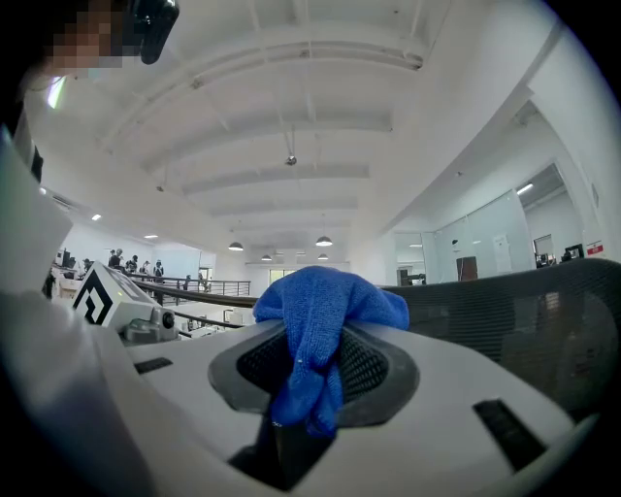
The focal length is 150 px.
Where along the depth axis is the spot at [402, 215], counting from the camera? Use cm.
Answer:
About 222.3 cm.
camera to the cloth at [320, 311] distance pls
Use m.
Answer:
Around 0.089 m.
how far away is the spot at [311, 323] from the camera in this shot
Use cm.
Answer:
The depth is 8.5 cm.
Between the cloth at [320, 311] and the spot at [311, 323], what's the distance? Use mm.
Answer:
10 mm
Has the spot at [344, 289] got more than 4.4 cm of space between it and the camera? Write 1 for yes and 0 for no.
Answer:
1
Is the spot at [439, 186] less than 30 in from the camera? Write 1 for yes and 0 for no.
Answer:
0
